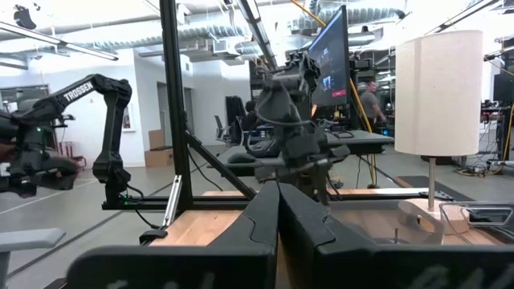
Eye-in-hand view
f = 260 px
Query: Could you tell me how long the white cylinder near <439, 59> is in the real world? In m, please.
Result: 0.237 m
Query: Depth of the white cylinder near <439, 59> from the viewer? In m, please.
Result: 0.500 m
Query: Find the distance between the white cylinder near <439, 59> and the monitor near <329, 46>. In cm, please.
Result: 71.6 cm
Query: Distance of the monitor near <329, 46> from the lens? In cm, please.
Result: 116.2 cm
